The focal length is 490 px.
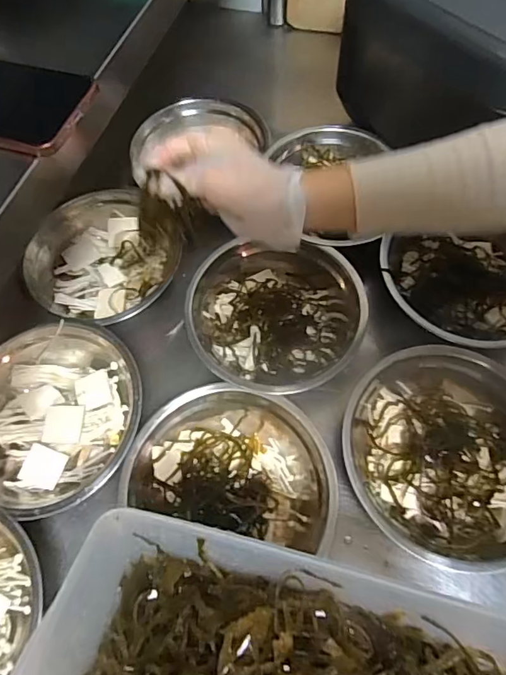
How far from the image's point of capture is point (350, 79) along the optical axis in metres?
0.622

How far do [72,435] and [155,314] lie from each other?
6.28 inches

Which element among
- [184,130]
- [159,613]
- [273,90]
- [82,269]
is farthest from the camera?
[273,90]

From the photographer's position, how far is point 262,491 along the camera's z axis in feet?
1.613

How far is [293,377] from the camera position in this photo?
1.738 feet

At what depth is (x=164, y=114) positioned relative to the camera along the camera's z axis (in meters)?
0.657

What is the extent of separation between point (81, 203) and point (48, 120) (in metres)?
0.168

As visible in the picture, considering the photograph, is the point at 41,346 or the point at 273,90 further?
the point at 273,90

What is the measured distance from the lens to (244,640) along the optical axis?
0.975 feet

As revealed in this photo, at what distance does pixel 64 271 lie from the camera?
0.609 metres

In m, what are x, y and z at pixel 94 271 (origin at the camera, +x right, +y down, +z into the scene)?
(-0.199, -0.085, 0.604)

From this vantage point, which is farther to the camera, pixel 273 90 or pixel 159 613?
pixel 273 90

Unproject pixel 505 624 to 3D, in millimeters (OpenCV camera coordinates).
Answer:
(124, 139, 262)

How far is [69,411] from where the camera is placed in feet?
1.722

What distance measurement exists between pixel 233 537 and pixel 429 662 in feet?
0.418

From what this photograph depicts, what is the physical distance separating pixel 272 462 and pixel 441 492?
16.0cm

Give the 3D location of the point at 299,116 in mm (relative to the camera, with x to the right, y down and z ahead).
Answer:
(81, -392, 821)

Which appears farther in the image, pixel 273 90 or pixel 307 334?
pixel 273 90

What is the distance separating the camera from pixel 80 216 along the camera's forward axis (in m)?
0.601

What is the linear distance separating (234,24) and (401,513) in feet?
2.707

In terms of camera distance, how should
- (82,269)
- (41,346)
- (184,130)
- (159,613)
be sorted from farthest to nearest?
1. (184,130)
2. (82,269)
3. (41,346)
4. (159,613)

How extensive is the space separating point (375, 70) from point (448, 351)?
38.1 cm

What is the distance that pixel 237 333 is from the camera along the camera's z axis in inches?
21.81
